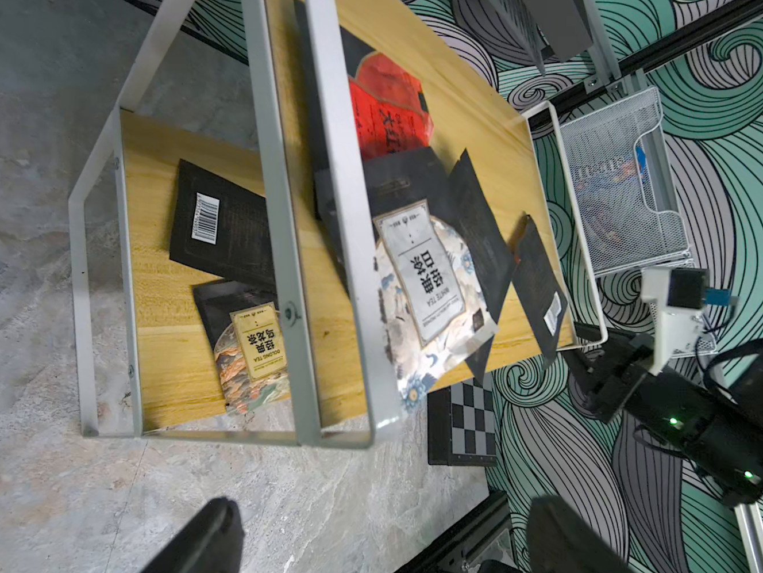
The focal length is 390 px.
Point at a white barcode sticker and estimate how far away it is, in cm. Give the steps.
Pixel: (206, 213)
Endpoints: (203, 242), (208, 196)
Span in the image = √((208 − 203)² + (242 − 196)²) = 46 px
Physical span ≈ 3.4 cm
Distance from the camera = focal length × physical span / span in the image = 390 × 3.4 / 46 = 28.8 cm
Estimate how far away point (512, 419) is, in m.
0.865
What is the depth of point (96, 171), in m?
0.322
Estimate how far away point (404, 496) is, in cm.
61.5
